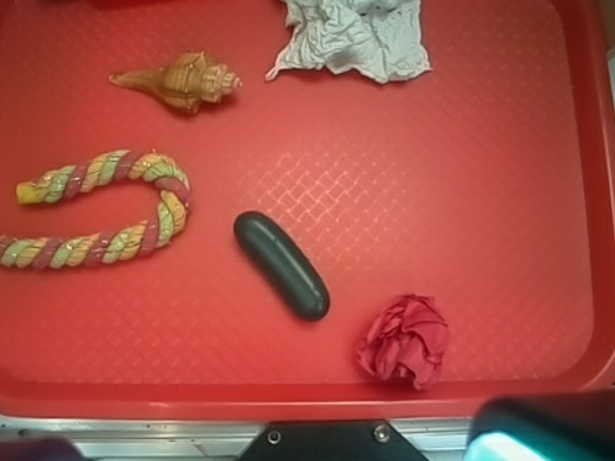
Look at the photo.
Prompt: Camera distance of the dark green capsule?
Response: Approximately 25.7 cm.

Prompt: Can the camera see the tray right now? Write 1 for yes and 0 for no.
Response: 1

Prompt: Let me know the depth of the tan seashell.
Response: Approximately 27.3 cm.

